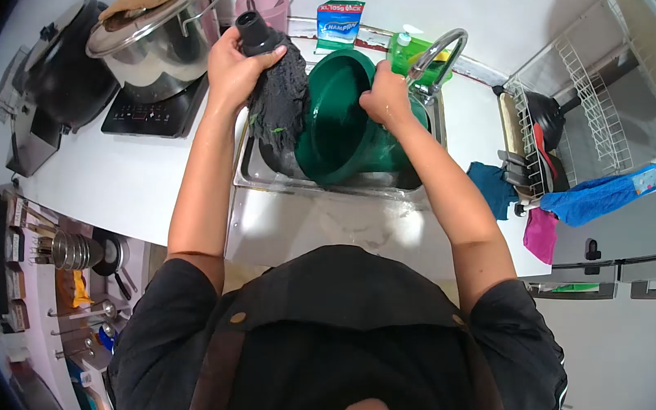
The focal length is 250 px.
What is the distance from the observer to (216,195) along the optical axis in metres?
0.281

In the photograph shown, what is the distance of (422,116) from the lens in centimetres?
51.8

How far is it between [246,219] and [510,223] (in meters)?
0.614

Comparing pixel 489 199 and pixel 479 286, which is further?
pixel 489 199

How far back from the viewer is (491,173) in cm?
51.3

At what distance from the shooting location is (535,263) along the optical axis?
0.491 meters

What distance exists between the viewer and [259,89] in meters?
0.304

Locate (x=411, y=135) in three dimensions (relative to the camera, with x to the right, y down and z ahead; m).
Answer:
(0.113, -0.094, 0.320)

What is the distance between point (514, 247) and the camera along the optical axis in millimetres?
495

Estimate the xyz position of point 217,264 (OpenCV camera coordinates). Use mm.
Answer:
(-150, 79, 308)

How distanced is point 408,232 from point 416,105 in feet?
0.955

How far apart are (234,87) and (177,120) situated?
0.309 m

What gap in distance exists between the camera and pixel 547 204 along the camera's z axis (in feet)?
1.193

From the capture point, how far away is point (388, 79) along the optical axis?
1.088 ft

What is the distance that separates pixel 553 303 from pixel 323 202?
133.0cm

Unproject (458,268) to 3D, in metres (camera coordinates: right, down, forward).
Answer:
(0.176, 0.087, 0.300)

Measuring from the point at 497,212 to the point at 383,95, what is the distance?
1.356 feet

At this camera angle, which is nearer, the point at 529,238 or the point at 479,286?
the point at 479,286

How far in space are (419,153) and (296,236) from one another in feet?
0.884

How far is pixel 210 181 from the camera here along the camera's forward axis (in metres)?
0.268
